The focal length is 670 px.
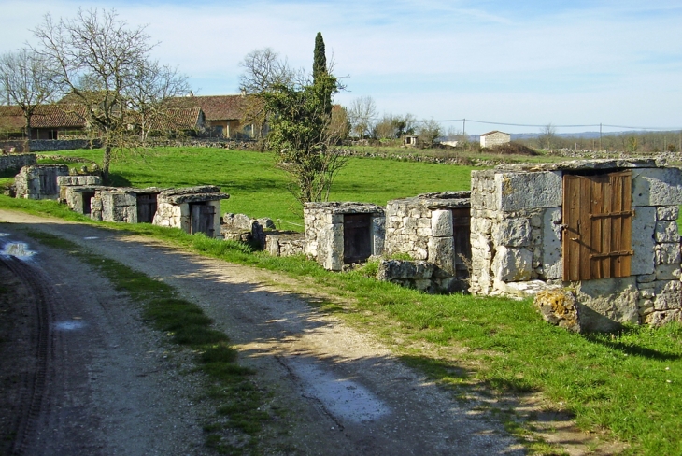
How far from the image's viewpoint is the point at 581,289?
1078 cm

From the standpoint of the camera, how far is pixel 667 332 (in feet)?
35.6

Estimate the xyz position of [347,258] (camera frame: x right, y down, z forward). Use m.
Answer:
(0.14, 0.68, 15.00)

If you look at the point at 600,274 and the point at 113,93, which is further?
the point at 113,93

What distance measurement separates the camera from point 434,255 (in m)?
12.8

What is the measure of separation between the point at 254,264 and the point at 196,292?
2773mm

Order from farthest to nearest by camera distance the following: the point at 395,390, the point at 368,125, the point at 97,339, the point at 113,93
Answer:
the point at 368,125 > the point at 113,93 > the point at 97,339 > the point at 395,390

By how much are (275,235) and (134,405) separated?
1139 cm

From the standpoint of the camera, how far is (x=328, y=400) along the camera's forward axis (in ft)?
21.8

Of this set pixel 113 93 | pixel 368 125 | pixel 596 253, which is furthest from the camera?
pixel 368 125

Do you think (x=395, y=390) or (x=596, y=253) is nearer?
(x=395, y=390)

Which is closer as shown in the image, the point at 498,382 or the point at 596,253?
the point at 498,382

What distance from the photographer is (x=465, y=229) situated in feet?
43.5

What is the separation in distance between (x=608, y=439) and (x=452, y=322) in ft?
10.9

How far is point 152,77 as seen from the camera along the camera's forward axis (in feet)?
102

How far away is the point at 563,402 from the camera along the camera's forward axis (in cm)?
662

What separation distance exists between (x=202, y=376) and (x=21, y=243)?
1051 cm

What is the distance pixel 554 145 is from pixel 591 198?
177 ft

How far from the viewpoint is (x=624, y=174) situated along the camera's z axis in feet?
35.3

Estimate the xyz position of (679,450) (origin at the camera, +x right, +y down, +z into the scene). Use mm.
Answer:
(2894, 1904, 5684)

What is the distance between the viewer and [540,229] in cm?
1059

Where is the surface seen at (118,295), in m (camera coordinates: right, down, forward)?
(-3.60, 1.09, 10.74)

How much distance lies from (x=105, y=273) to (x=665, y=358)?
952cm
